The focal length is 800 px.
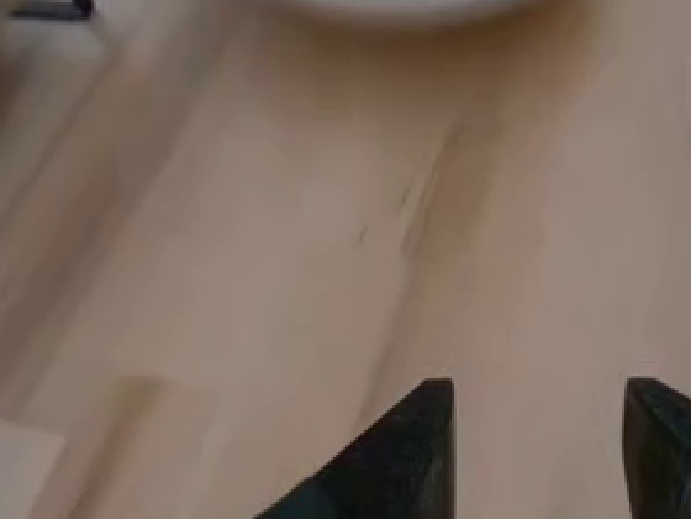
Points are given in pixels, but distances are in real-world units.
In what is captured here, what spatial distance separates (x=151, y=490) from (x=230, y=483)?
0.026 m

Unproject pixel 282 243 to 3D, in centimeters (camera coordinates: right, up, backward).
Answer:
(-2.3, 0.6, -31.5)

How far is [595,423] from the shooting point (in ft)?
0.842

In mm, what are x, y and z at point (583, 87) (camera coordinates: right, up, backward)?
(103, 74, -336)

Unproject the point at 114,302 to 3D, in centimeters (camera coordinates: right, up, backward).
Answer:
(-8.4, -1.6, -31.3)

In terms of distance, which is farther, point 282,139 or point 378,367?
point 282,139

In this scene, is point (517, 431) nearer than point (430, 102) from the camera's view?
Yes

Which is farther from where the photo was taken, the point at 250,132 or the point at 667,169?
the point at 250,132

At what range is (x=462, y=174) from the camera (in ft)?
1.051

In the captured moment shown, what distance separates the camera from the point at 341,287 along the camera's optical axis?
0.301 metres

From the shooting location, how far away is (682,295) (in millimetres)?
276

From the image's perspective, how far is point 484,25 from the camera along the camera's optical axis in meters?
0.364

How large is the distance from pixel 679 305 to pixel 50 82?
287 mm

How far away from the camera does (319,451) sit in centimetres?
26.8

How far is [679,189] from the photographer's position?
30.0 centimetres

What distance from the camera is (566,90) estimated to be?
0.337 meters

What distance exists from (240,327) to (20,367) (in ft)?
0.256

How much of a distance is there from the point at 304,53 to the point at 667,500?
31.6cm

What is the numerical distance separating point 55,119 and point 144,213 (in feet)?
0.231

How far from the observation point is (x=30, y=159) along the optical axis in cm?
35.8

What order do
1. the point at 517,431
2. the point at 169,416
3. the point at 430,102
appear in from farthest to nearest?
1. the point at 430,102
2. the point at 169,416
3. the point at 517,431

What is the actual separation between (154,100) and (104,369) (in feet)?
0.420

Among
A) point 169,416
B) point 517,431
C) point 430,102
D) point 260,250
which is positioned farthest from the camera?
point 430,102
